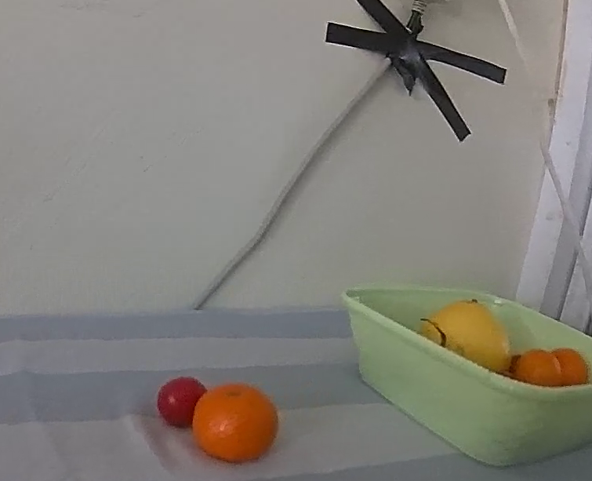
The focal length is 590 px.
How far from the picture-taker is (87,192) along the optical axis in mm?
420

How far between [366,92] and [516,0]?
249 mm

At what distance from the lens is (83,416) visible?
260mm

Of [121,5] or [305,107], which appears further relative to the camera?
[305,107]

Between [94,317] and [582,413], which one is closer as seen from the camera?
[582,413]

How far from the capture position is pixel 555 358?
0.35 metres

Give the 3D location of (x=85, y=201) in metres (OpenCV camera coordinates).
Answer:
(-0.156, -0.033, 0.420)

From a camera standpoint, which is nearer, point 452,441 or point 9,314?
point 452,441

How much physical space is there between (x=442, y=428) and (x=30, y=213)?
1.042 ft

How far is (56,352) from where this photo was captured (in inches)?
13.21

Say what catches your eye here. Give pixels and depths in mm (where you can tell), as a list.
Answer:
- small red fruit (180, 400): 263 mm
- yellow fruit (470, 336): 344 mm
- taped cable (412, 57)
- orange (235, 424): 240 mm
- pale green tub (521, 430): 270 mm

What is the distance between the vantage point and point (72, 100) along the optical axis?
15.69 inches

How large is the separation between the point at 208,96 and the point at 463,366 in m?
0.29

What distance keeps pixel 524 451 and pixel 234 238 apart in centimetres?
29.5

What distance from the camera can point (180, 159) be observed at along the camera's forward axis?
0.45 metres

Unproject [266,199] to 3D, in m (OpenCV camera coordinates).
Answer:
(-0.025, -0.035, 0.498)

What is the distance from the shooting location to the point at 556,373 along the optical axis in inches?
13.15

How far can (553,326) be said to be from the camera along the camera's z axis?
41.0 centimetres
